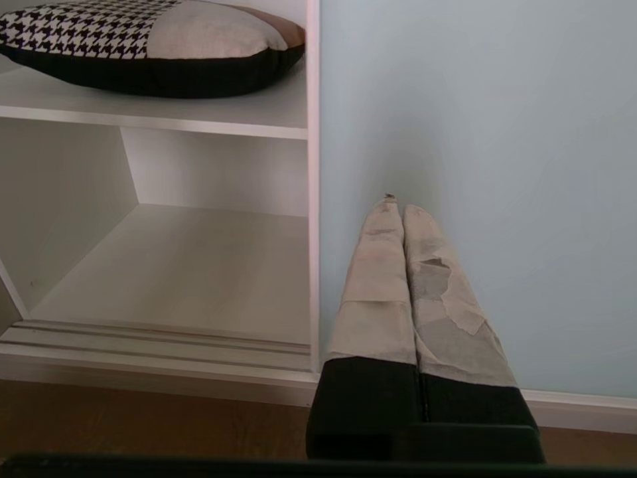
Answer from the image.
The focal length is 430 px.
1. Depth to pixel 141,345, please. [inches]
It's 33.4 in away.
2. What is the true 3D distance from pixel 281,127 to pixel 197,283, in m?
Straight line: 0.497 m.
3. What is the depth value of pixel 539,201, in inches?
Its depth is about 20.3 in.
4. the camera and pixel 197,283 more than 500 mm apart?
yes
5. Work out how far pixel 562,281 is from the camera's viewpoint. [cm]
About 57.7 cm.
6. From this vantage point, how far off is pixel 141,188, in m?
Approximately 1.208 m.
